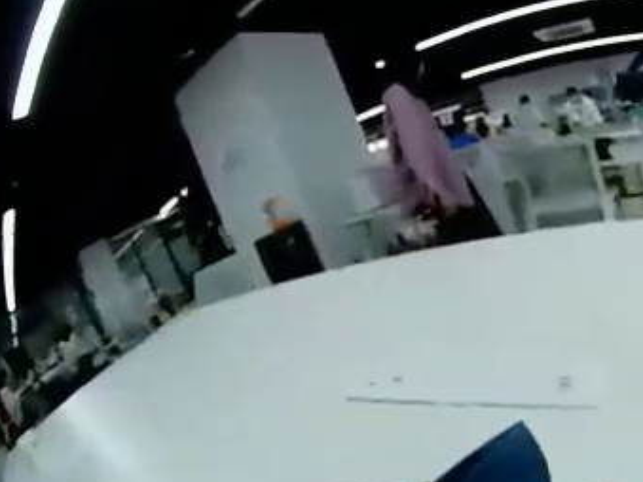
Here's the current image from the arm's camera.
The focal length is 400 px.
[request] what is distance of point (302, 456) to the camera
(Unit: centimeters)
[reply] About 38.3 centimeters
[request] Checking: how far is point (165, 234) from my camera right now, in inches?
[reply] About 220.4 inches
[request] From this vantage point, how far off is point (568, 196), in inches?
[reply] About 72.8 inches
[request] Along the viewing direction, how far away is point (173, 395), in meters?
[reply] About 0.779 meters
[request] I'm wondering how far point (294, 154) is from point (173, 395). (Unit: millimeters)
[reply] About 2384 millimeters
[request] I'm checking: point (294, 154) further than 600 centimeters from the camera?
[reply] No
